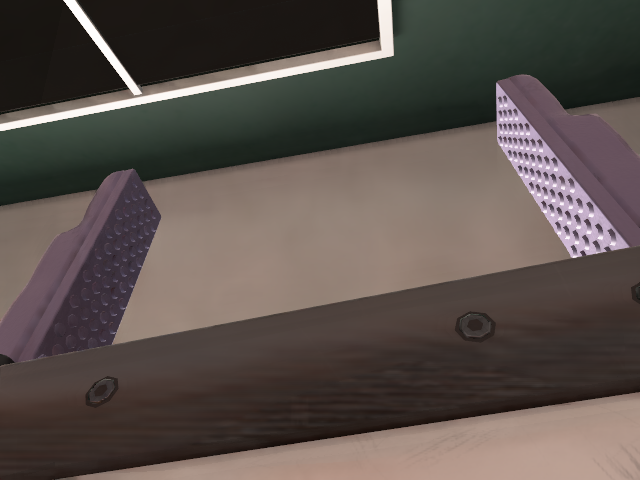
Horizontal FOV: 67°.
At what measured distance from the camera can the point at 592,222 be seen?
9.2cm

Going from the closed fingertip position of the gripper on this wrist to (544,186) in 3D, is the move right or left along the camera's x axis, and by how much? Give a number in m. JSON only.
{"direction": "right", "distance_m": 0.055}

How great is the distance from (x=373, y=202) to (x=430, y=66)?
0.560m

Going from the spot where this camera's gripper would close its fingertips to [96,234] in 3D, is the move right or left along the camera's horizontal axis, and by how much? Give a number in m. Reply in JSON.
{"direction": "left", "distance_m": 0.056}

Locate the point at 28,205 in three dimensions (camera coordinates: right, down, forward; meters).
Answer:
(-1.387, -0.164, 2.302)

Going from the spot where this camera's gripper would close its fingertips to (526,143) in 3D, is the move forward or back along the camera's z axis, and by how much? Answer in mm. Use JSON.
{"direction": "back", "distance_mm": 31}

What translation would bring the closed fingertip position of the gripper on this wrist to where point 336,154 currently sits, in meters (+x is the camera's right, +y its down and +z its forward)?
(0.074, -0.348, 1.968)

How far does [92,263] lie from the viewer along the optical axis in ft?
0.395

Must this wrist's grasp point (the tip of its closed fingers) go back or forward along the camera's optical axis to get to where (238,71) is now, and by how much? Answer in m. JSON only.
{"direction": "forward", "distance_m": 1.475}

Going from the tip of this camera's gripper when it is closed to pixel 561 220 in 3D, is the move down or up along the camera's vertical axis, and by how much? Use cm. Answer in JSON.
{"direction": "down", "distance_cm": 2.2}

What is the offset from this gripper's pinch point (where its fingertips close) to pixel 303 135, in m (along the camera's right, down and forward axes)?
(-0.067, -0.413, 1.883)

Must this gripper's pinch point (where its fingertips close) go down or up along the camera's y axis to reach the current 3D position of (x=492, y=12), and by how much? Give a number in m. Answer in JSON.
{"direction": "up", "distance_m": 0.703}

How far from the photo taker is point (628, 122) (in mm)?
1939

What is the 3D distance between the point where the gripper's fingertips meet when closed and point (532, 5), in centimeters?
170.5

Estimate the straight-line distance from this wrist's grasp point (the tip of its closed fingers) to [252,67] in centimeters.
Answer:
158.7

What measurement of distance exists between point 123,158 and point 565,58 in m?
1.792

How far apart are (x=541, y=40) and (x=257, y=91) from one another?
39.86 inches

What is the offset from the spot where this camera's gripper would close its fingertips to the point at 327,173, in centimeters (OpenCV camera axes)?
(3.4, -26.0, 193.4)

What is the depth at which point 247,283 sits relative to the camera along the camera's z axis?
1.929 meters

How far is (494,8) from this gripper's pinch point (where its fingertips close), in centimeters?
165.6
